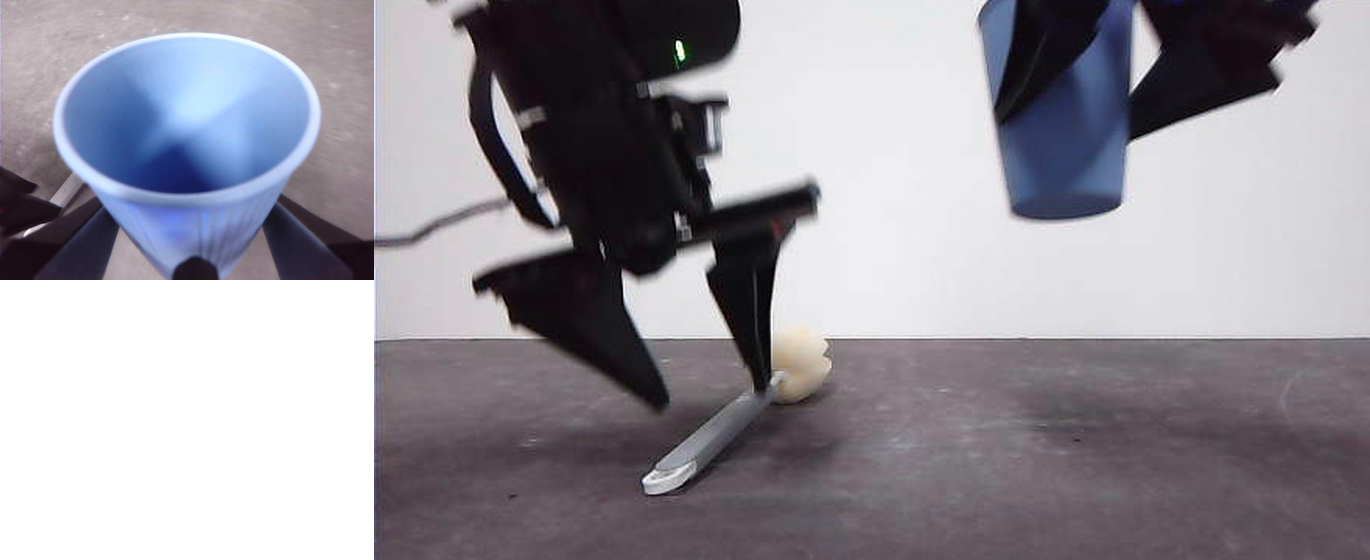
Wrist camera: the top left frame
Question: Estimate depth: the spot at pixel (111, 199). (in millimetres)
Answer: 61

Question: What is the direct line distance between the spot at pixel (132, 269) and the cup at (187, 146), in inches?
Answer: 8

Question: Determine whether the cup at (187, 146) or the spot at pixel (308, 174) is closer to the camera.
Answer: cup at (187, 146)

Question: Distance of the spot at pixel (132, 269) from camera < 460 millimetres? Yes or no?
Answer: Yes.

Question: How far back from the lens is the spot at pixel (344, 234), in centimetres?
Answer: 9

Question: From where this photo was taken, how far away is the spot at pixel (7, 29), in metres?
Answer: 0.55

